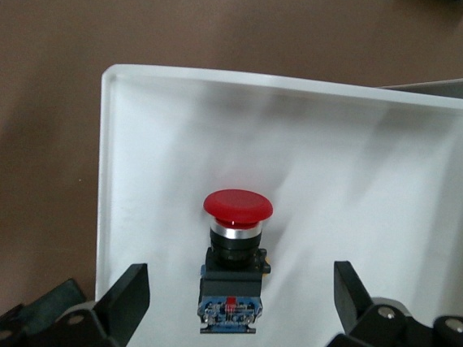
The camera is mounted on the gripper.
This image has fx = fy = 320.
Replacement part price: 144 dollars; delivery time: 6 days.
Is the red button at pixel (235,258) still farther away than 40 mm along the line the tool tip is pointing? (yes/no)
no
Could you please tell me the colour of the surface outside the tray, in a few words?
Plain brown
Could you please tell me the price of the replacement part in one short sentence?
The replacement part costs 144 dollars.
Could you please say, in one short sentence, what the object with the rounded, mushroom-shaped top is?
It is a red push button, like those used for emergency stops.
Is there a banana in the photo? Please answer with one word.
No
